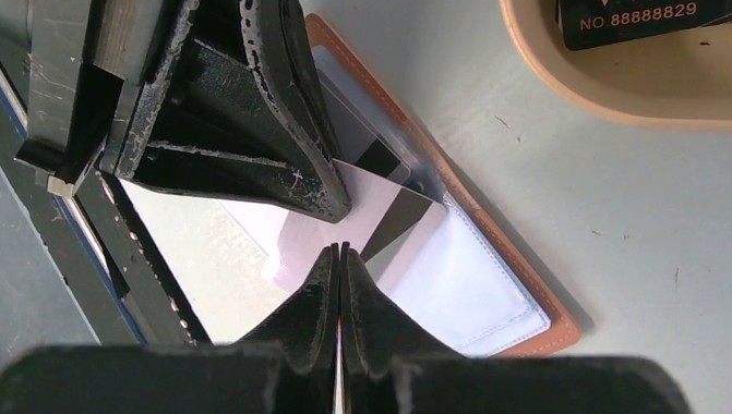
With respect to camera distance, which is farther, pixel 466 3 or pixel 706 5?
pixel 466 3

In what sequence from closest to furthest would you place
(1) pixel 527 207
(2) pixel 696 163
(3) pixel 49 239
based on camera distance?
1. (2) pixel 696 163
2. (1) pixel 527 207
3. (3) pixel 49 239

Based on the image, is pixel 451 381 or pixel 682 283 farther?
pixel 682 283

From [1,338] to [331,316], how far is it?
0.580m

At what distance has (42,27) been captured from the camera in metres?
0.091

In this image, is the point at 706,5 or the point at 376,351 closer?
the point at 376,351

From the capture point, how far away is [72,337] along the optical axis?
1.300ft

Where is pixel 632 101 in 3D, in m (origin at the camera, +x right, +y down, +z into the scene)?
(0.063, -0.025, 0.113)

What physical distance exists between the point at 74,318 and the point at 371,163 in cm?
33.7

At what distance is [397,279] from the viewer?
0.655 ft

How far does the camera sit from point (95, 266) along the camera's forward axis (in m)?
0.335

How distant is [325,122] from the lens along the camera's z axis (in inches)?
6.08

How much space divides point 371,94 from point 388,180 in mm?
34

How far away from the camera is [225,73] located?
12.9 centimetres

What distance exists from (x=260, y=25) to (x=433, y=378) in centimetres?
9.2

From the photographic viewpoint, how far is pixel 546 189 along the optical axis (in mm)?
164

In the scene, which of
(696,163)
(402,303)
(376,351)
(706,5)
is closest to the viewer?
(376,351)

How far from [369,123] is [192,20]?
0.087m

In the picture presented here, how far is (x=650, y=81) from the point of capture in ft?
0.435

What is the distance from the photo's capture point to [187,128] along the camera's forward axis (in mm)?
142

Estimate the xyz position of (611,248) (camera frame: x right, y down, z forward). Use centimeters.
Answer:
(8.2, 1.4, 16.0)

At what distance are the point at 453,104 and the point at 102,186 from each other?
248 millimetres

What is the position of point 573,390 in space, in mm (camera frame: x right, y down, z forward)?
(14, 12, 32)
